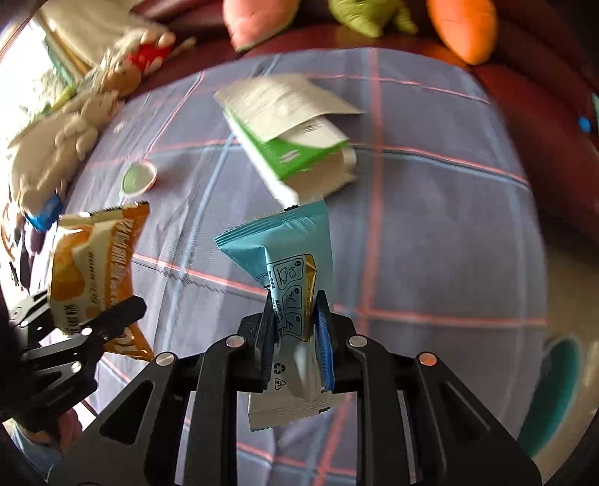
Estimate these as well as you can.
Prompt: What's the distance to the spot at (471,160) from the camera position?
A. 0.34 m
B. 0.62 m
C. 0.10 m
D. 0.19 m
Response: D

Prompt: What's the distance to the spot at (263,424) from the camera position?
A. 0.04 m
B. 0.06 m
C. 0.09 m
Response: C

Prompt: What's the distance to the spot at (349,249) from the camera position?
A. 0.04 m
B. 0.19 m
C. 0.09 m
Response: B

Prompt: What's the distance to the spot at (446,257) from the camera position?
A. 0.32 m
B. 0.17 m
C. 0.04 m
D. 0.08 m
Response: B

